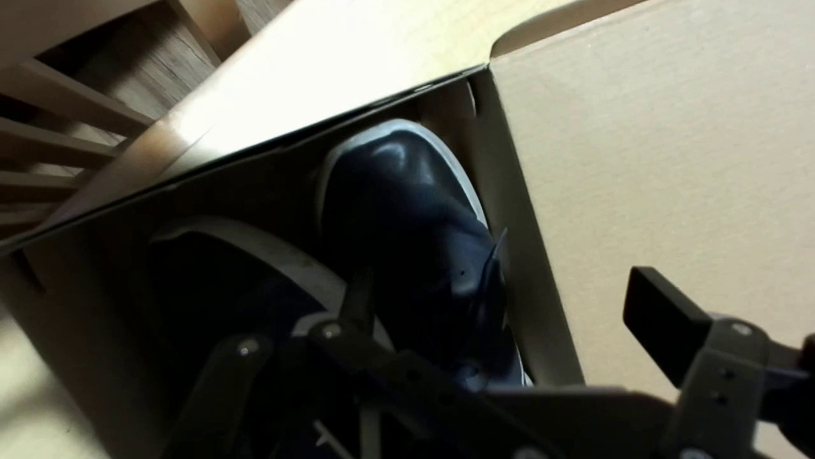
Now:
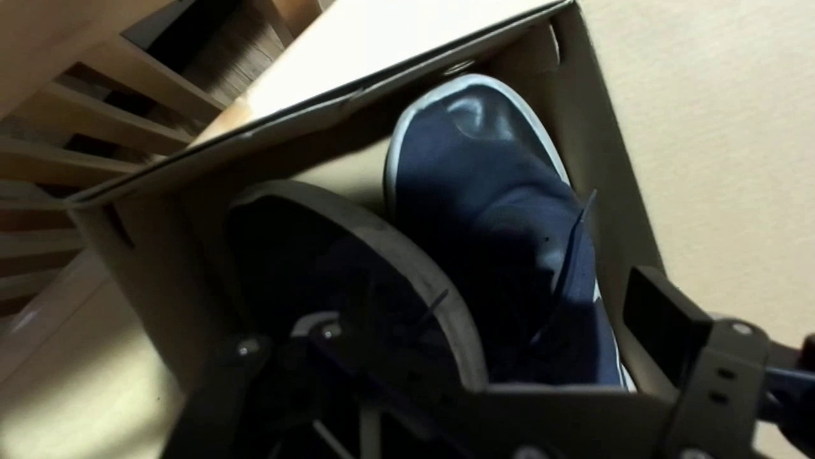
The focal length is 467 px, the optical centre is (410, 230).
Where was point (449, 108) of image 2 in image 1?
[374, 153]
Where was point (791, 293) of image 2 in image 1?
hidden
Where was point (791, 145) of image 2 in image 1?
[663, 203]
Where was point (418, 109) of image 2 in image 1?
[344, 151]
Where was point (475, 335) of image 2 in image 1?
hidden
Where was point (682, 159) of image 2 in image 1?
[576, 211]
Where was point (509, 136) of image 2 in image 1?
[430, 180]
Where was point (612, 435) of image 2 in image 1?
on the gripper
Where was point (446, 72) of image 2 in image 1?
[371, 119]
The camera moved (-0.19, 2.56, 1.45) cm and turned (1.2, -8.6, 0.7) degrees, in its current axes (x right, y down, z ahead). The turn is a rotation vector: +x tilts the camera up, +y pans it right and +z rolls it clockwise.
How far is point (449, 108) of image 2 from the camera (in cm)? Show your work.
Same point in image 1: (374, 153)
Lens distortion: small
Corrected for the turn = (374, 153) rotated by (-1.2, 8.6, -0.7) degrees = (443, 163)
Parallax in y = 163 - 108 = 55 px
Pixels from centre = 163 - 230 = -67 px
Depth = (focal length * move down - pixels from centre * move ahead) / parallax = (467 * 2.56 - (-67) * 1.45) / 55 = (1195.52 - (-97.15)) / 55 = 1292.67 / 55 = 23.5 cm
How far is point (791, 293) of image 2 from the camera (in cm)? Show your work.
Same point in image 1: hidden, so can't triangulate
Estimated depth: about 21.6 cm
